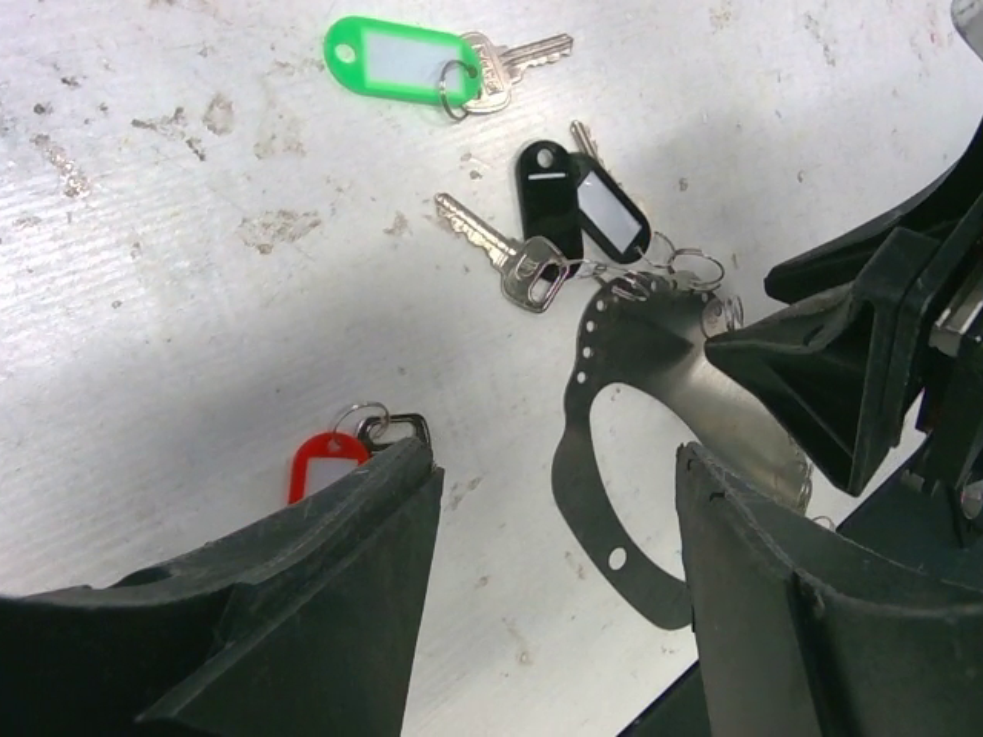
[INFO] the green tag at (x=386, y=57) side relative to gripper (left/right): left
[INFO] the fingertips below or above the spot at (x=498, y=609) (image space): above
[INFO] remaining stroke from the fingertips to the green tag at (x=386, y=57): 119 mm
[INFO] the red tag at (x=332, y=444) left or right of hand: left
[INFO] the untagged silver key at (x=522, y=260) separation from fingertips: 100 mm
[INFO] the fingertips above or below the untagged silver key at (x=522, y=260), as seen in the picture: below
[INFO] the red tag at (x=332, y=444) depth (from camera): 196 mm
